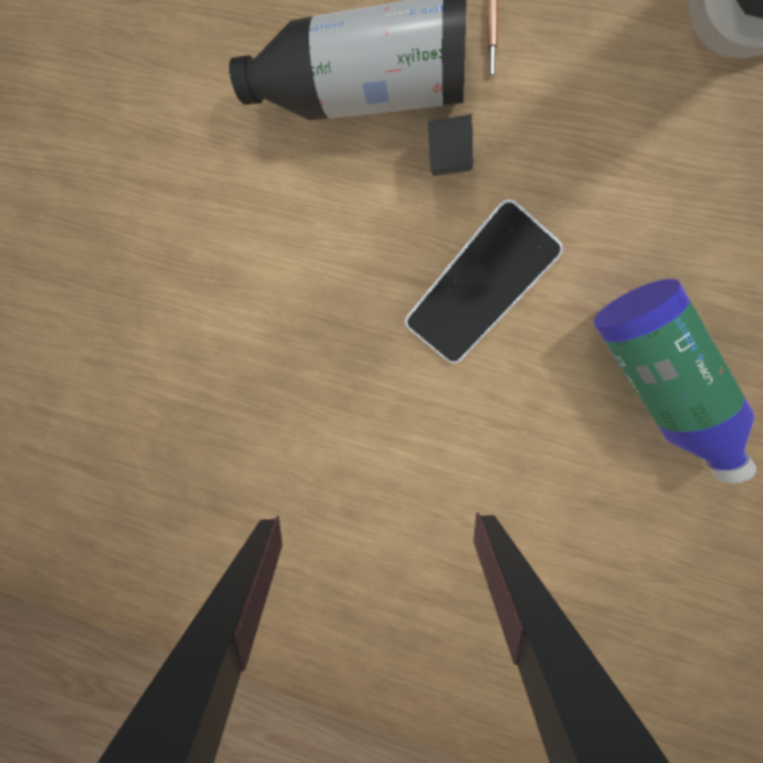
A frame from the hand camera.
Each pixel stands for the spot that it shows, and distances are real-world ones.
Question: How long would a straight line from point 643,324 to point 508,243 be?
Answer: 123 mm

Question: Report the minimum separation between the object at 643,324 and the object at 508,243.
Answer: 58 mm

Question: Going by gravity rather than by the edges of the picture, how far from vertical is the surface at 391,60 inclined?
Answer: 71 degrees

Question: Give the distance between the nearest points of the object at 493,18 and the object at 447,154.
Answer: 33 mm

